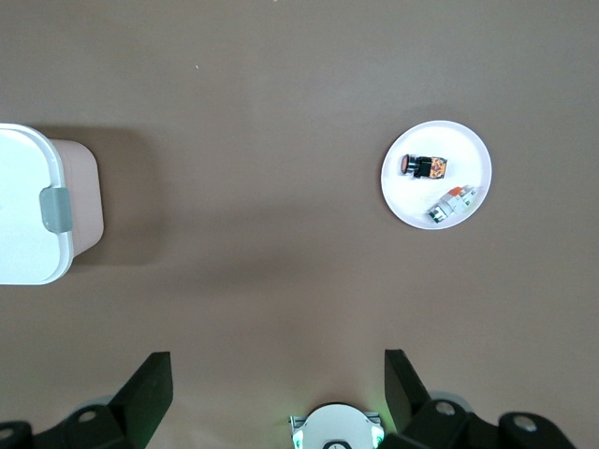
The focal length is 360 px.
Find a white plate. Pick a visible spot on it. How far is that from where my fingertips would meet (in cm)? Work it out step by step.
Where the fingertips would meet: at (277, 357), depth ~ 16.4 cm
White plate: at (410, 195), depth ~ 63.5 cm
Forward = object depth - fingertip depth = 63.5 - 16.4 = 47.1 cm
Right of the fingertips ~ 20.2 cm
Down from the fingertips ~ -11.2 cm
Distance = sqrt(forward**2 + right**2 + down**2) = sqrt(47.1**2 + 20.2**2 + (-11.2)**2) = 52.5 cm
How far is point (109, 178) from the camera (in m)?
0.66
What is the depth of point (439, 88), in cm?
59.6
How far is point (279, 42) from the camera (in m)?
0.59
